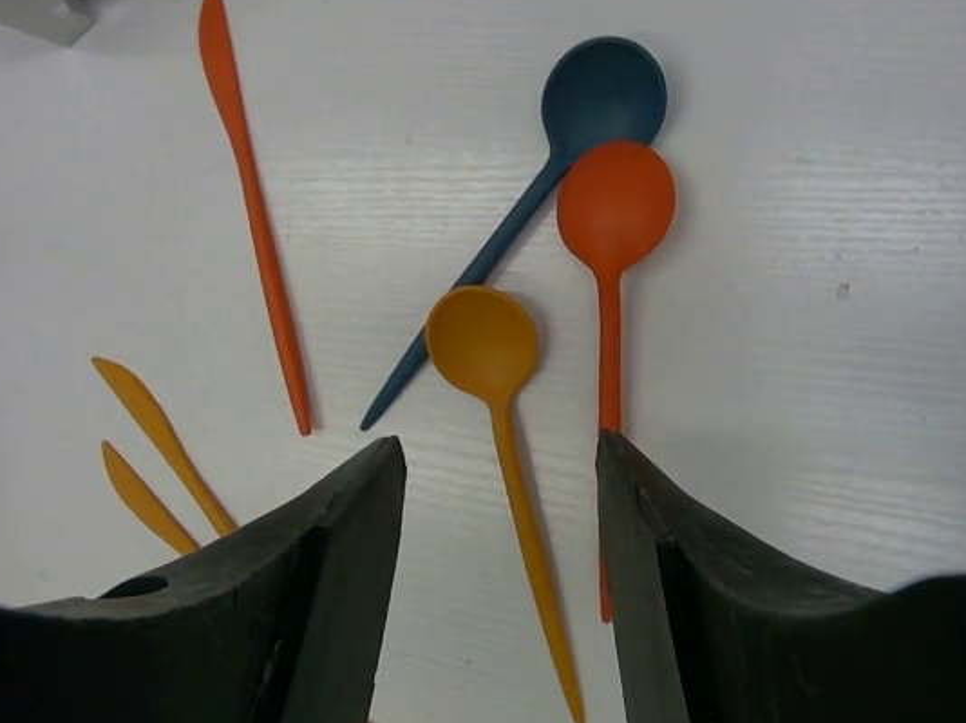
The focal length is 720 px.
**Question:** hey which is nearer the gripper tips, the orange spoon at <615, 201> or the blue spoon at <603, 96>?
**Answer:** orange spoon

